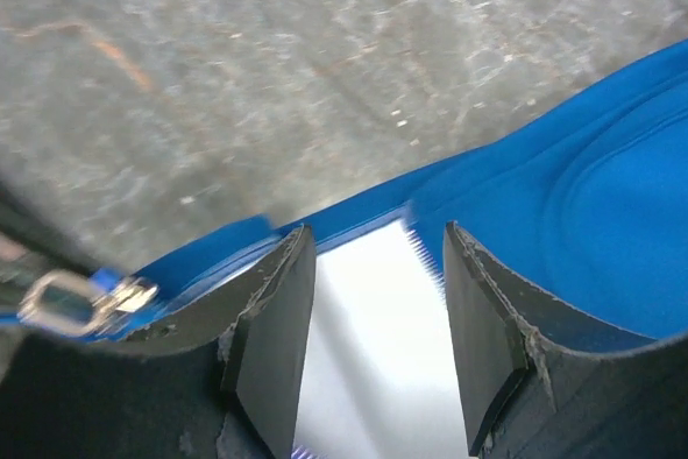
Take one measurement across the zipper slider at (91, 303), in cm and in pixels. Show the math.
Actual span ~ 4.4 cm
Edges: (21, 303), (148, 303)
Span in the image = 148 - 21 = 127 px
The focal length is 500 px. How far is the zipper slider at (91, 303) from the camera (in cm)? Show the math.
Depth = focal length * actual span / span in the image = 500 * 4.4 / 127 = 17.3 cm
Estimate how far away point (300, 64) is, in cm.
30.4
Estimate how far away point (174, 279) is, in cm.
24.9
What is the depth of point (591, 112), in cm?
26.3
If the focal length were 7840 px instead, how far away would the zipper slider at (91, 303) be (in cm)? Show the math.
Depth = focal length * actual span / span in the image = 7840 * 4.4 / 127 = 271.6 cm
